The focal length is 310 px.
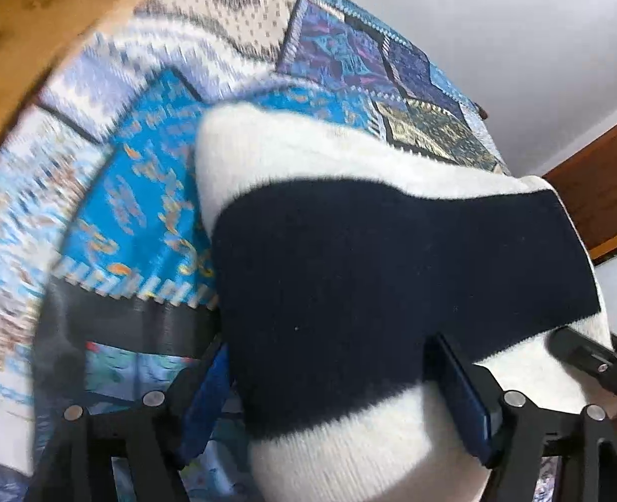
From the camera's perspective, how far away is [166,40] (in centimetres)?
26.8

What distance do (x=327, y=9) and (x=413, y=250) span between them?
0.581m

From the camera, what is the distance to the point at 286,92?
0.986 ft

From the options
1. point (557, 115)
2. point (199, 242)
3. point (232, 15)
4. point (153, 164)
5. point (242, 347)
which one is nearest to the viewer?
point (242, 347)

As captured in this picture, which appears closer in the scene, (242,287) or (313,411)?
(313,411)

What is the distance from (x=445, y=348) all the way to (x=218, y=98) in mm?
348

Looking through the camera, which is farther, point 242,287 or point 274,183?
point 274,183

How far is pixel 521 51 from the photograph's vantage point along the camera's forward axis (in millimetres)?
1102

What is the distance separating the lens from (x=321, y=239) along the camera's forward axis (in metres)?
0.116

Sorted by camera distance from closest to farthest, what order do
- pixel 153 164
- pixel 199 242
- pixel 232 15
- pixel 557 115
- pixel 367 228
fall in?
pixel 367 228
pixel 199 242
pixel 153 164
pixel 232 15
pixel 557 115

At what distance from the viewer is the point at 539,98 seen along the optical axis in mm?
1357

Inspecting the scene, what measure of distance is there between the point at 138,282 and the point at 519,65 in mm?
1945

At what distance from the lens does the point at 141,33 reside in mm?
256

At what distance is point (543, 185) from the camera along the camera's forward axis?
0.173m

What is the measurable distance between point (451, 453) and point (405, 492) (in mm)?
19

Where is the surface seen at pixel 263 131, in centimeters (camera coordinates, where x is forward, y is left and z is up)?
(17.0, 2.7, 7.0)

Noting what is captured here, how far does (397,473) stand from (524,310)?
0.339 feet

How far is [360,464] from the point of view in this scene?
0.236 feet

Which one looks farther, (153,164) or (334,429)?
(153,164)

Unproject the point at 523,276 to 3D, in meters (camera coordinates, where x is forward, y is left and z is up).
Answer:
(0.132, -0.112, -0.013)

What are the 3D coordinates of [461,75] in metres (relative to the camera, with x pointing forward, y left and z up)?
(1.345, -0.820, 0.976)

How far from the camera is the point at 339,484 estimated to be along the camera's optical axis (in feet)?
0.227

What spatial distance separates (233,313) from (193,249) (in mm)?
80
